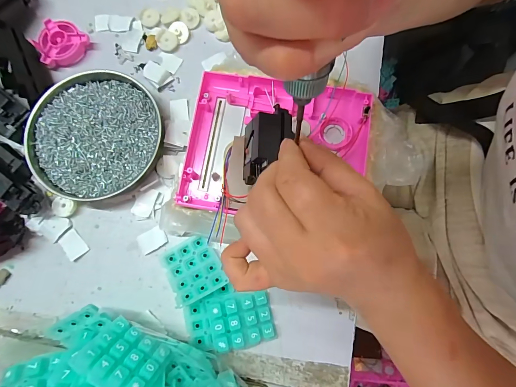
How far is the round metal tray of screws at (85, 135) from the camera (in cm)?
30.8
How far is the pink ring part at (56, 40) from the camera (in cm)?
33.3
